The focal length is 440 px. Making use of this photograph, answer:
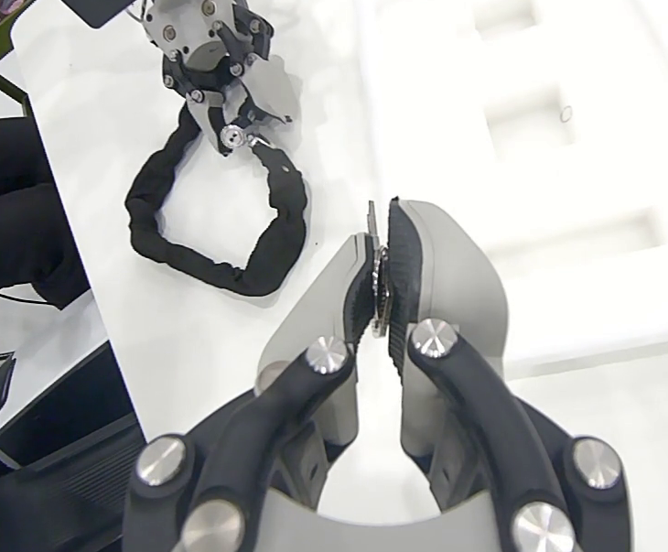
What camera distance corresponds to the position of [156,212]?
1.336ft

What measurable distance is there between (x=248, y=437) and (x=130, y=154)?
439 millimetres

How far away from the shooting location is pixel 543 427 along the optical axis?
78 millimetres

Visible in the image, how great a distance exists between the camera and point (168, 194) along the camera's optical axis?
1.338 ft

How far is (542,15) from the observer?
26.7 centimetres

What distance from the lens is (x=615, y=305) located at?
207 millimetres

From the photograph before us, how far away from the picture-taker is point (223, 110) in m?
0.354

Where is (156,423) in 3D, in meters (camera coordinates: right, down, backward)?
(-0.132, 0.107, -0.349)

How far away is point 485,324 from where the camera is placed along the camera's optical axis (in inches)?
3.42

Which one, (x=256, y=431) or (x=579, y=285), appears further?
(x=579, y=285)

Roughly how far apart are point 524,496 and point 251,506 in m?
0.039

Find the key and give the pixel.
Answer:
[376,282]

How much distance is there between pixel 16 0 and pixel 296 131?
3.577 feet

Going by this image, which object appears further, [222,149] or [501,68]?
[222,149]

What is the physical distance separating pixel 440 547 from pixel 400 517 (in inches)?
8.96

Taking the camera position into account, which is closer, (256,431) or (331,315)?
(256,431)

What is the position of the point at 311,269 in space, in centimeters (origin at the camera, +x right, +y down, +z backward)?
(-1.9, -0.5, -32.9)

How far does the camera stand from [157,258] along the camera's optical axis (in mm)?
364
